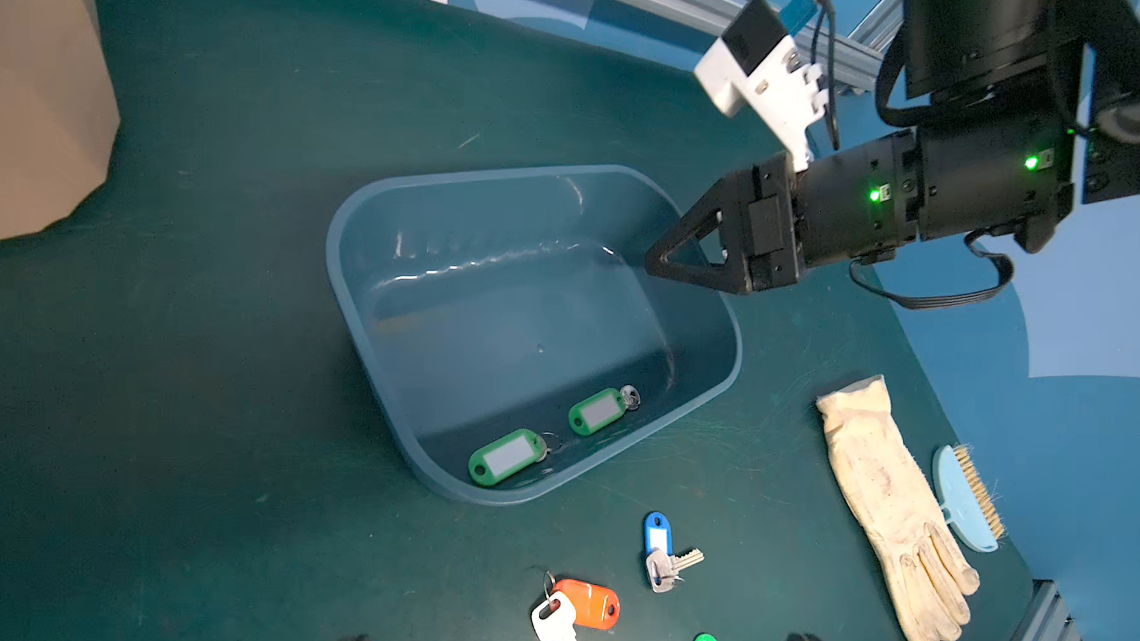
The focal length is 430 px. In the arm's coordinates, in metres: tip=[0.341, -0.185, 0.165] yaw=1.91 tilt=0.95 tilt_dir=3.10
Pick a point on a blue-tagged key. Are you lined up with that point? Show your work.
Blue-tagged key: pixel (657, 523)
Where the gripper would land if it went straight down: (443, 595)
Offset right in the picture ~ 0.141 m
Offset up in the picture ~ 0.039 m
Picture right, in the arm's axes = (cos(yaw), sin(yaw)) = (cos(1.91), sin(1.91)) = (-0.333, 0.943)
Picture up, in the arm's axes = (-sin(yaw), cos(yaw)) = (-0.943, -0.333)
Move = offset right * picture right + offset up * picture up = 0.141 * (-0.333, 0.943) + 0.039 * (-0.943, -0.333) = (-0.084, 0.120) m
Target = tip + move = (0.341, -0.185) + (-0.084, 0.120) = (0.257, -0.065) m
Distance to move = sqrt((-0.084)**2 + 0.120**2) = 0.146 m
Lined up (within 0.02 m)? 0.146 >= 0.02, so no
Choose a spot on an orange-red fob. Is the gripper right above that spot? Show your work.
Orange-red fob: pixel (597, 605)
Where the gripper would land if it went straight down: (443, 595)
Offset right in the picture ~ 0.089 m
Offset up in the picture ~ -0.007 m
Picture right, in the arm's axes = (cos(yaw), sin(yaw)) = (cos(1.91), sin(1.91)) = (-0.333, 0.943)
Picture up, in the arm's axes = (-sin(yaw), cos(yaw)) = (-0.943, -0.333)
Move = offset right * picture right + offset up * picture up = 0.089 * (-0.333, 0.943) + (-0.007) * (-0.943, -0.333) = (-0.023, 0.086) m
Target = tip + move = (0.341, -0.185) + (-0.023, 0.086) = (0.318, -0.099) m
Distance to move = sqrt((-0.023)**2 + 0.086**2) = 0.089 m
Lined up (within 0.02 m)? 0.089 >= 0.02, so no
